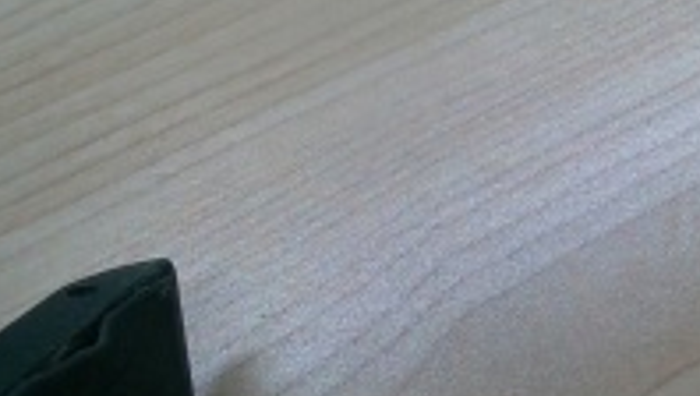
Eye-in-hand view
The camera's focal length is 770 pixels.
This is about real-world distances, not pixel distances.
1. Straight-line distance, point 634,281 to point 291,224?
0.049 m
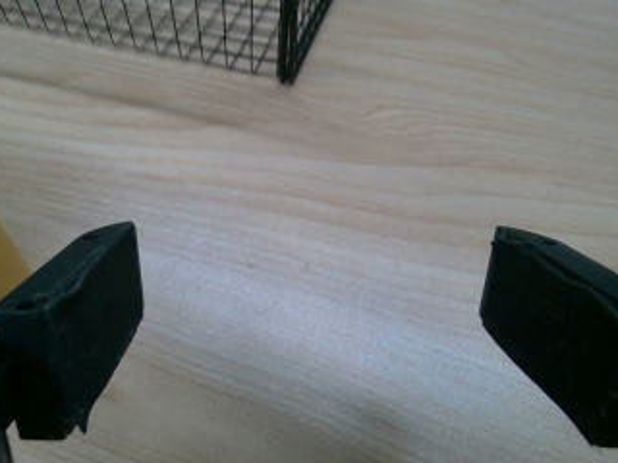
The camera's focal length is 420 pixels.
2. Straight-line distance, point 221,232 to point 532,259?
0.108 m
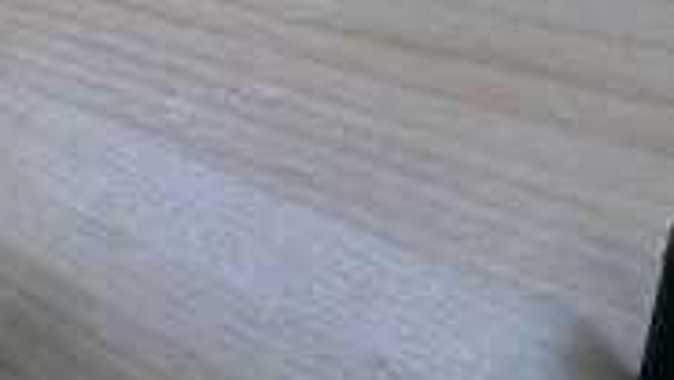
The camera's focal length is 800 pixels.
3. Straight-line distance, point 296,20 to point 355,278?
0.045 m
